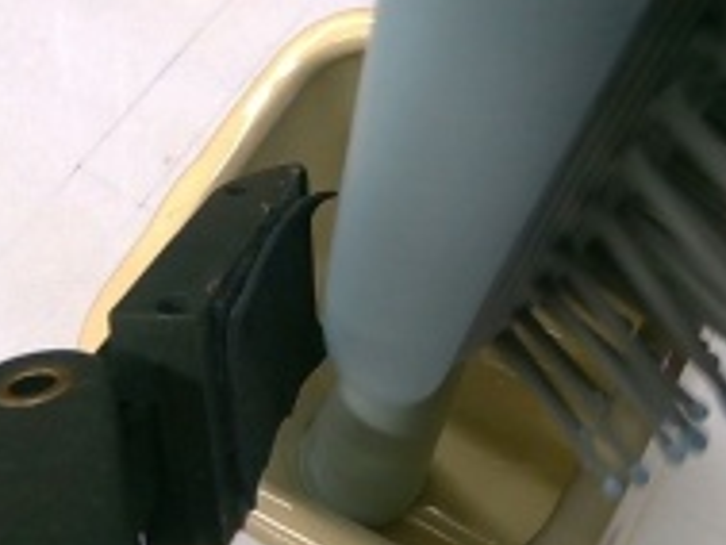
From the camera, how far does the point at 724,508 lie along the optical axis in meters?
0.194

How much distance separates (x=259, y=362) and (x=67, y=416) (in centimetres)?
2.1

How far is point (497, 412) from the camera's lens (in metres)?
0.213

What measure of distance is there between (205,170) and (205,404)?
2.62 inches

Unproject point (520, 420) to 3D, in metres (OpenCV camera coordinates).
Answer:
(0.040, 0.037, 0.210)

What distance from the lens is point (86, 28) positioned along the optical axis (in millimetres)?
314

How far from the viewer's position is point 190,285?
79 millimetres

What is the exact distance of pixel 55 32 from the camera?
31.6 cm

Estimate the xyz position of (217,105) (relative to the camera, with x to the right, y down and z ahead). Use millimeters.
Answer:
(-47, -56, 283)

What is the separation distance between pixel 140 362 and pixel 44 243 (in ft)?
0.710

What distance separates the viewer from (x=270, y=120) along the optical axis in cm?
14.1

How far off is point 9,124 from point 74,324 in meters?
0.086

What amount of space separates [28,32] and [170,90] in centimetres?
6.9

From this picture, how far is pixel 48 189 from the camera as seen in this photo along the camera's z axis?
0.285 metres

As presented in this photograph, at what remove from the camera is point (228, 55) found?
0.292m

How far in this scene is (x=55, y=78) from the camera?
306 millimetres

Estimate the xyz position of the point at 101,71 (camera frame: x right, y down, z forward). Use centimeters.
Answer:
(-9.0, -7.1, 30.3)
